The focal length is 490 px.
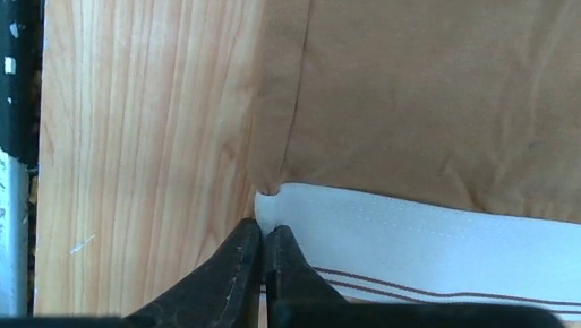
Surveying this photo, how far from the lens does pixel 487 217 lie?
0.495 feet

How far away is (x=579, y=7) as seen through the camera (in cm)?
13.0

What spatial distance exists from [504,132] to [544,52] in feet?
0.079

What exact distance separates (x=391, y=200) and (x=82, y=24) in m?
0.101

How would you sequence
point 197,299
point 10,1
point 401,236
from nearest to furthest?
1. point 197,299
2. point 10,1
3. point 401,236

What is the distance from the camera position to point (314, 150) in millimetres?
142

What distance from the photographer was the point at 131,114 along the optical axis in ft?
0.452

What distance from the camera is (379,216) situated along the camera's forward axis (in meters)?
0.150

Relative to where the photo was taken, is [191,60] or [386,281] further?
[386,281]

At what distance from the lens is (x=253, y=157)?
0.143 meters

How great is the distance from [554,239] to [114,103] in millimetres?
140

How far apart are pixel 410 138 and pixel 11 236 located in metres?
0.126

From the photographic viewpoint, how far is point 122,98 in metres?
0.136

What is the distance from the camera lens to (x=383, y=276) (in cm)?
15.6

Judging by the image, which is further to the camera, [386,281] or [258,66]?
[386,281]

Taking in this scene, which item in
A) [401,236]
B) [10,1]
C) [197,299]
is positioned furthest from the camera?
[401,236]

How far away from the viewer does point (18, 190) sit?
0.145 m

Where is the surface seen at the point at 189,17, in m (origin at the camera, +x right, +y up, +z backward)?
(-0.027, 0.039, -0.130)

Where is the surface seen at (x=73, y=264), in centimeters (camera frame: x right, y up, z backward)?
(-6.9, -3.2, -15.3)

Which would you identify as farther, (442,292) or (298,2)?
(442,292)

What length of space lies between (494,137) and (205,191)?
0.087 meters

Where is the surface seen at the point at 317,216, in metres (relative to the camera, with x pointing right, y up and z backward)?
(0.008, -0.016, -0.149)
